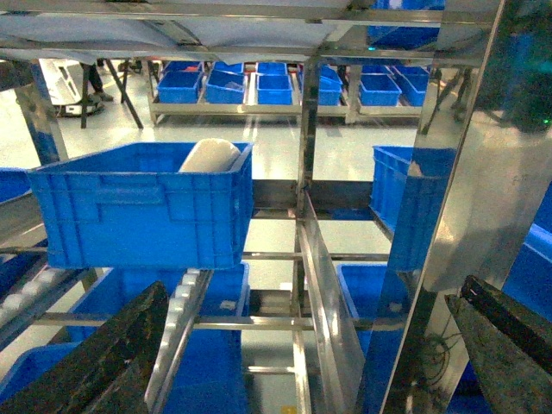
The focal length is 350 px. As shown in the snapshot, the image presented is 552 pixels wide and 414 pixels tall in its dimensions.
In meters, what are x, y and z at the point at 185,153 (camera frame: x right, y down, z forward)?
(-0.255, -0.161, 0.907)

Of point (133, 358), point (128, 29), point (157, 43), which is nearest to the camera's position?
point (133, 358)

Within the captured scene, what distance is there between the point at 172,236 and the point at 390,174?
52.6 cm

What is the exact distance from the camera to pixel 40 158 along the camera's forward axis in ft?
2.85

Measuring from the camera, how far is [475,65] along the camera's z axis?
0.12 m

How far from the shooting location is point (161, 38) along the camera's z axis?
48.2 cm

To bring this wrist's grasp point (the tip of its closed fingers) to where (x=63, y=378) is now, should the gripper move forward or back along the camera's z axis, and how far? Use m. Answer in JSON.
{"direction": "back", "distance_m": 0.035}

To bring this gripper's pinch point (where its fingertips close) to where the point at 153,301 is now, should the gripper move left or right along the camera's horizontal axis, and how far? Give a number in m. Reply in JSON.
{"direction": "left", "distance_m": 0.042}

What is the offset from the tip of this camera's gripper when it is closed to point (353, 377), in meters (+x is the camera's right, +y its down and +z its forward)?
(0.064, 0.150, 0.269)

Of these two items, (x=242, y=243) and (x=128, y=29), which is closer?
(x=128, y=29)

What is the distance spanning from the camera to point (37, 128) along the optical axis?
83.6cm

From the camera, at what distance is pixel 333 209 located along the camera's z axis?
3.122 ft

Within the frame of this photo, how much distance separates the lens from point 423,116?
0.17 meters

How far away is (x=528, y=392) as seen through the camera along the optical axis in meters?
0.08

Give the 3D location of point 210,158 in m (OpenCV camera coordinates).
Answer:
(-0.167, -0.130, 0.797)

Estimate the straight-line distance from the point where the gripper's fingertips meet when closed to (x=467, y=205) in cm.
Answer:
8.2

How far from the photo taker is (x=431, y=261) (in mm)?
155

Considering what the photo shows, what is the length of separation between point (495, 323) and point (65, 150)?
102.0 centimetres

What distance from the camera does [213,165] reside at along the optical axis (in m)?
0.78

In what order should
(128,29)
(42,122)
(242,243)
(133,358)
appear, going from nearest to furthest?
(133,358) → (128,29) → (242,243) → (42,122)

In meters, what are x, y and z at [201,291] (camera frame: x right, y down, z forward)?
(-0.136, 0.127, 0.574)

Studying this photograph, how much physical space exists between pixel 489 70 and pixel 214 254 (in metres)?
0.50

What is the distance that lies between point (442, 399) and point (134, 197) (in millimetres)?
472

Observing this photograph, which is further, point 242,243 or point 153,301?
point 242,243

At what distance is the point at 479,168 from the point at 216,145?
74.4 centimetres

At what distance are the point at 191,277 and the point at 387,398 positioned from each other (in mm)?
424

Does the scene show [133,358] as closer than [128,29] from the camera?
Yes
